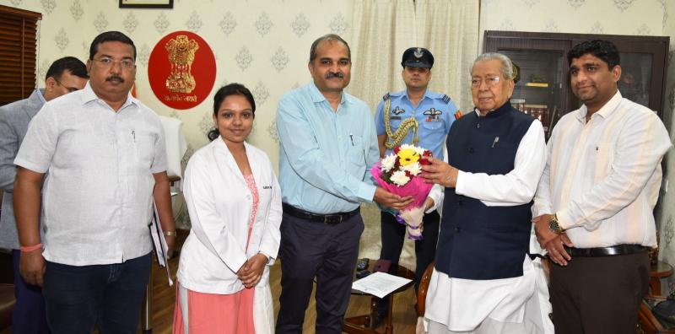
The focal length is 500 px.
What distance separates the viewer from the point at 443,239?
7.18 ft

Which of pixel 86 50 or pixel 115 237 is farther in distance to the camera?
pixel 86 50

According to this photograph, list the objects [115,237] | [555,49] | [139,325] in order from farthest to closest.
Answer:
[555,49] → [139,325] → [115,237]

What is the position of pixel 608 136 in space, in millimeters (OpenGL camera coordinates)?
(1124, 128, -2092)

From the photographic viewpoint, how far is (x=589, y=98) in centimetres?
214

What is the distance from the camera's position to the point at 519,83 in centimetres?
454

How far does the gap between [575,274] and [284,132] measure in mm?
1447

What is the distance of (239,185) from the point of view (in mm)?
2191

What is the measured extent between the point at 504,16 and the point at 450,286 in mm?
3516

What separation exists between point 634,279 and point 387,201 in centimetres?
106

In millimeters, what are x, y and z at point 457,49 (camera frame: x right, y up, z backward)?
(1140, 1116, -4785)

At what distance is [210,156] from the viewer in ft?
7.25

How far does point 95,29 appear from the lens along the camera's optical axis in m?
5.64

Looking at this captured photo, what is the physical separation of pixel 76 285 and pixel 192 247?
0.46 meters

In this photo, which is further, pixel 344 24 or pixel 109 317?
pixel 344 24

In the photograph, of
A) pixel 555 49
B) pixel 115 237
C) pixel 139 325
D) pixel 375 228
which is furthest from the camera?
pixel 375 228

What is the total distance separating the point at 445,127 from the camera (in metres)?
3.62

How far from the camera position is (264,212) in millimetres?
2271

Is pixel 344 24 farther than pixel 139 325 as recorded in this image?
Yes

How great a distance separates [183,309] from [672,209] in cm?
375

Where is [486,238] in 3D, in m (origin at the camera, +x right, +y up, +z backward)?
(0.60, -0.29, -2.04)

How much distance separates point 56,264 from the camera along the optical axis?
77.1 inches

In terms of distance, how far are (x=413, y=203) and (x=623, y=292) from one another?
36.2 inches
